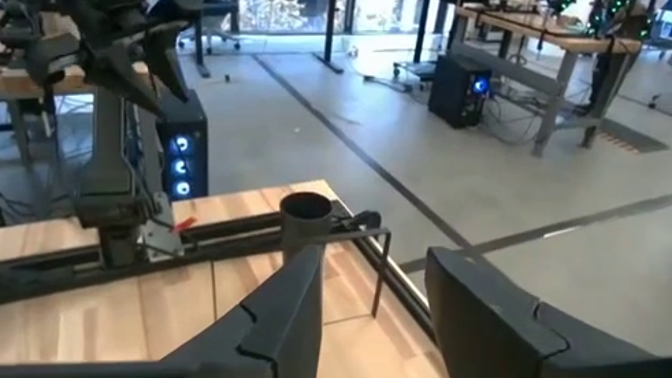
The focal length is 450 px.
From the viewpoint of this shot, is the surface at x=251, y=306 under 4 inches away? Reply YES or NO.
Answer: YES.
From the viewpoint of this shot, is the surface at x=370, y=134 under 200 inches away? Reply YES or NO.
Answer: YES.
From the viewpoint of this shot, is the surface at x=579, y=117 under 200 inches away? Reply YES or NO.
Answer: YES.
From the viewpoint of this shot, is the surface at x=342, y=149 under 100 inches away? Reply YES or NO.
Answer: NO.
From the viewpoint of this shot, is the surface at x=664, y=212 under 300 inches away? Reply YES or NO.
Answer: YES.
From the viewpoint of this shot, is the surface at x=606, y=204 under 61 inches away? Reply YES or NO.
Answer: NO.
